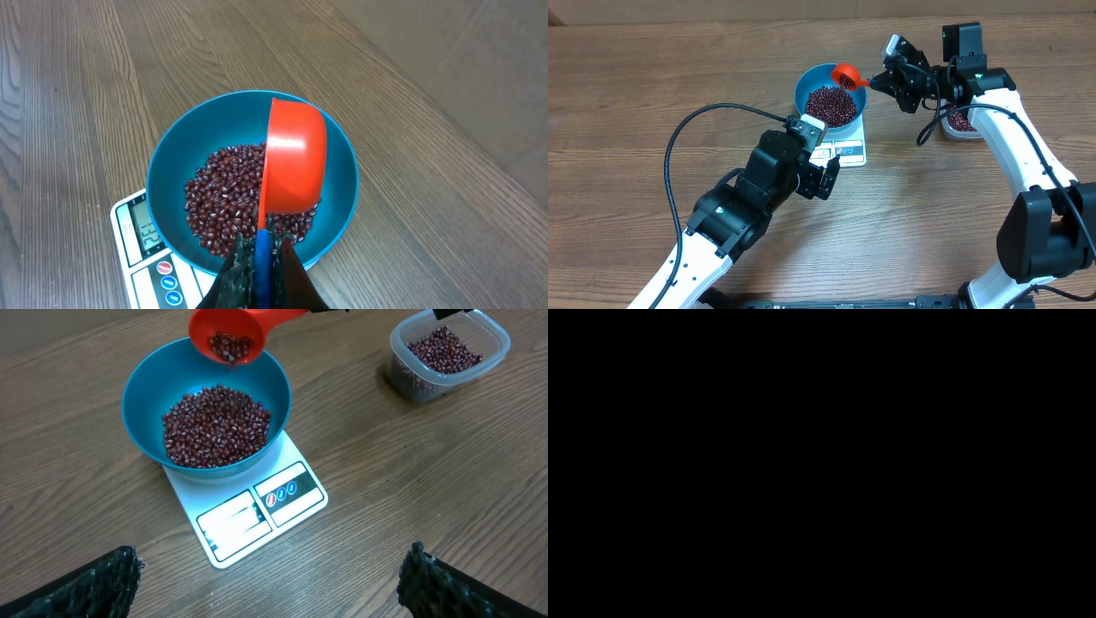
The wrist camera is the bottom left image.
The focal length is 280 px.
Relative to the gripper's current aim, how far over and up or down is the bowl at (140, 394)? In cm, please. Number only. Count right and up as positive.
[-14, 1]
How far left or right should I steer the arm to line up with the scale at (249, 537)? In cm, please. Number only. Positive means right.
-3
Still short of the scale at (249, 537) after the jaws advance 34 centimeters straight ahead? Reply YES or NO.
NO
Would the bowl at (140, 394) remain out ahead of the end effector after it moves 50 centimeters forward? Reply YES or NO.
NO
